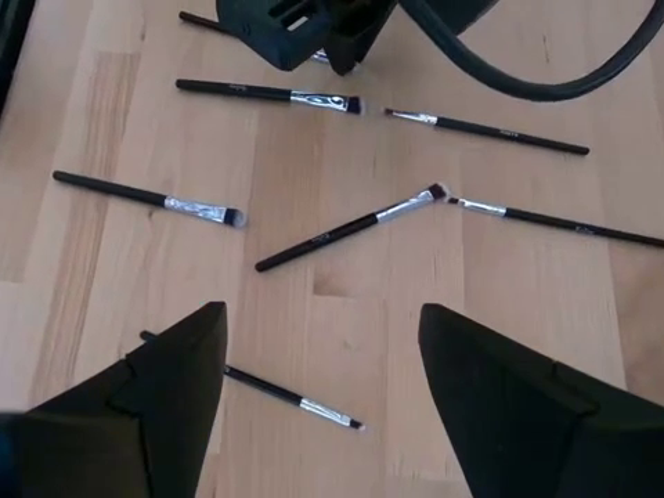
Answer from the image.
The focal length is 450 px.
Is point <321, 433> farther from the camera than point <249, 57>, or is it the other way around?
point <249, 57>

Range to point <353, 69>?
13.0 inches

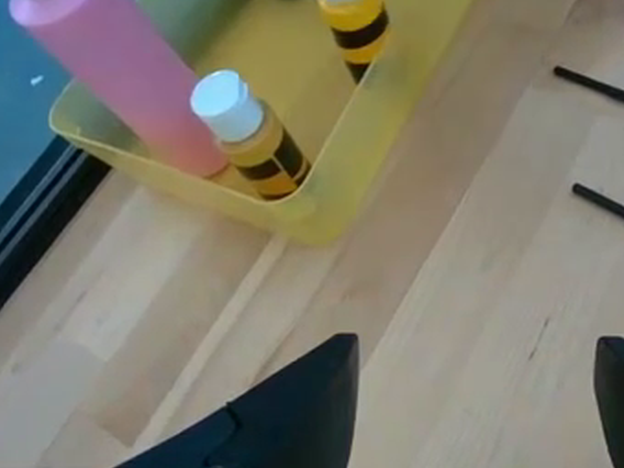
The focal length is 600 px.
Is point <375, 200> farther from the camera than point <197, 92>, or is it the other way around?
point <375, 200>

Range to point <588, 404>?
10.1 inches

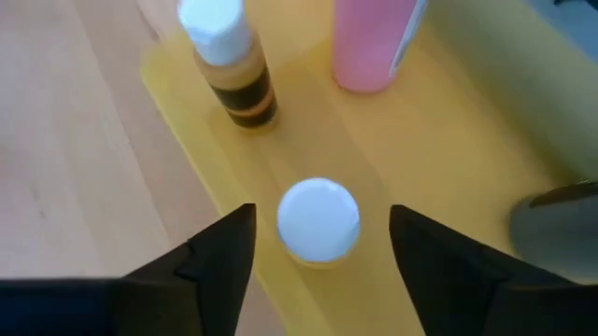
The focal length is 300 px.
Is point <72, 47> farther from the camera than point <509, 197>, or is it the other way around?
point <72, 47>

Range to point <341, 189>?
3.9 inches

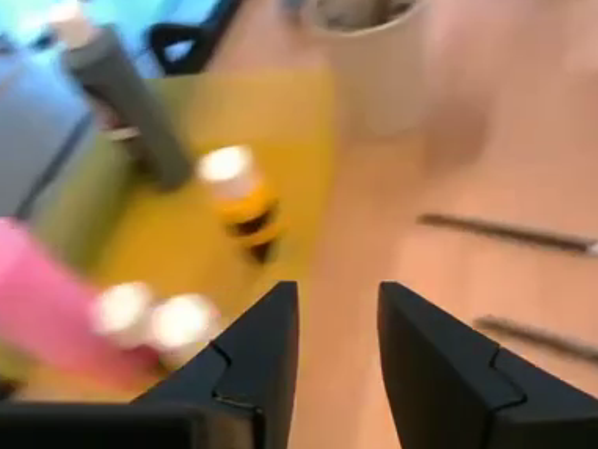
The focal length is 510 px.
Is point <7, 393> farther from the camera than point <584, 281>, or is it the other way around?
point <7, 393>

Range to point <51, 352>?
10.8 inches

